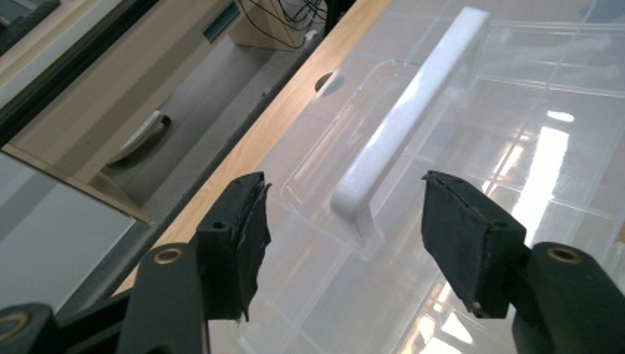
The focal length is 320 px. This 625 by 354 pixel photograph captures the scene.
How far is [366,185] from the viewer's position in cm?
12.5

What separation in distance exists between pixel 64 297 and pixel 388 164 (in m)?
1.633

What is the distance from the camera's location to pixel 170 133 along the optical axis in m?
1.801

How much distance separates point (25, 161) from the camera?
107.7 centimetres

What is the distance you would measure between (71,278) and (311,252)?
54.20 inches

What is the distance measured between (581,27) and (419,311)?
1.277 ft

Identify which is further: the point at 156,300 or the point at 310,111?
the point at 310,111

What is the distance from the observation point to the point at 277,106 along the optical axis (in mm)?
547

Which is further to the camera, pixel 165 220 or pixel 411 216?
pixel 165 220

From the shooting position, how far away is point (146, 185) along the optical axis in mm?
1634

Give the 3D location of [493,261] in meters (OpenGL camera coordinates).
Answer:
(0.041, -0.019, -0.072)

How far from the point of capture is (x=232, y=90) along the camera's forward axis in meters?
1.776

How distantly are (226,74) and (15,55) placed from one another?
1.004 metres

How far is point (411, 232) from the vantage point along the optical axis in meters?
0.335

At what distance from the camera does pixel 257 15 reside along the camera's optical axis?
1561mm

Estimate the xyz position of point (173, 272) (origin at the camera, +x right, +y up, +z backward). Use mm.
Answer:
(-27, -19, -62)

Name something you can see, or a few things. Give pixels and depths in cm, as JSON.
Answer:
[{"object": "handle", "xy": [401, 117], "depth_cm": 13.5}]

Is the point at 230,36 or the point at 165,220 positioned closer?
the point at 165,220
